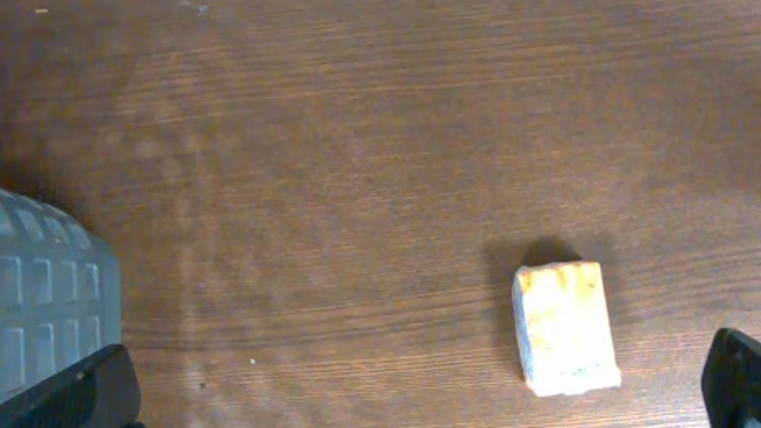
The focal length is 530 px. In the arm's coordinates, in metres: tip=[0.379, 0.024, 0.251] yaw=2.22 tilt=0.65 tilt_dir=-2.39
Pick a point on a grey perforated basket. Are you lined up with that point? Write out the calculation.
Grey perforated basket: pixel (0, 276)
Where the gripper would land if lowered straight down: (436, 311)
Gap right in the image ≈ -0.194 m
Gap up in the image ≈ 0.018 m
Image right, in the arm's axes = (cos(yaw), sin(yaw)) = (cos(2.22), sin(2.22)) = (-0.605, 0.797)
Image up, in the arm's axes = (-sin(yaw), cos(yaw)) = (-0.797, -0.605)
Move = gap right * image right + gap up * image up = -0.194 * (-0.605, 0.797) + 0.018 * (-0.797, -0.605) = (0.103, -0.166) m
Target = tip + move = (0.379, 0.024) + (0.103, -0.166) = (0.482, -0.142) m
Length of the move = sqrt(0.103^2 + (-0.166)^2) = 0.195 m
Lined up (within 0.02 m)? 0.195 >= 0.02, so no
